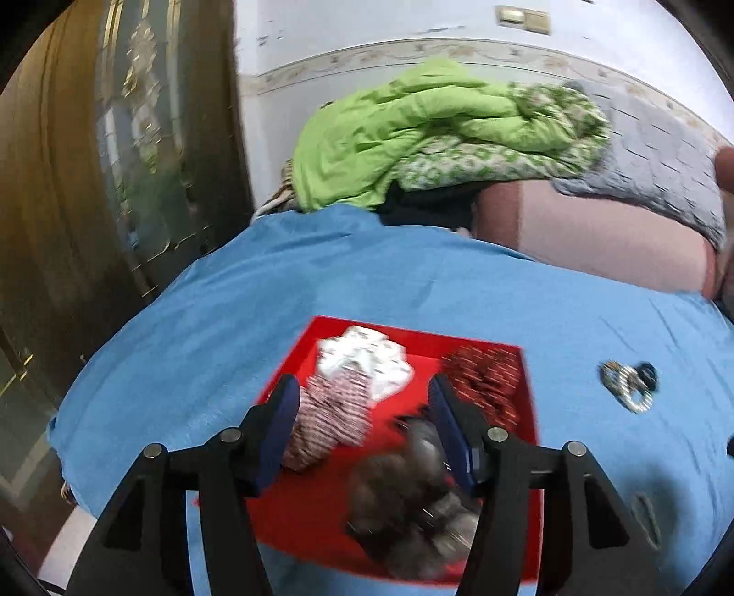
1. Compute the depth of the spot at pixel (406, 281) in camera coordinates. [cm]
approximately 44.6 centimetres
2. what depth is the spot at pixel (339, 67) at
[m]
approximately 0.714 metres
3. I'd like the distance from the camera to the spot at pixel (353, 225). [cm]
approximately 61.1 centimetres
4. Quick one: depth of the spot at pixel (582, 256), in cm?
approximately 49.5 centimetres
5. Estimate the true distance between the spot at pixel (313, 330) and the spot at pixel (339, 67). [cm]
approximately 94.3 centimetres
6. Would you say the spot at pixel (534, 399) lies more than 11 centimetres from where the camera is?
yes
